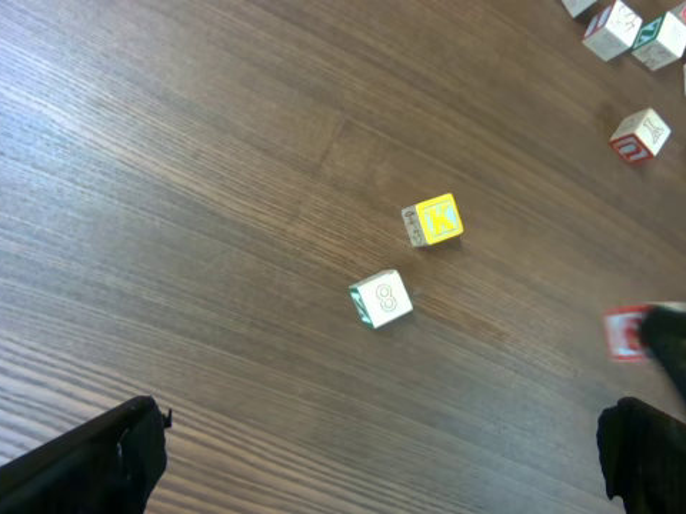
Prompt: To wedge a folded napkin into the gap between the pale cube at 613,27 and the yellow cube at 433,216, which side of the pale cube at 613,27 should it go against, from the camera's view: left or right?
1) left
2) right
Response: 1

Prompt: Turning the picture a quarter turn counterclockwise, is the yellow cube at 433,216 then above or below the baseball cube at 639,137?
1) above
2) below
Response: 2

Prompt: Scanning sideways across the image, starting from which edge, left or right, would the pale cube at 613,27 turn up later?
1) right
2) left
Response: 2

Prompt: If I flick the baseball cube at 639,137 sideways toward whichever left-or-right border of the image is closest, does it go left or right?
1) left
2) right
Response: 2

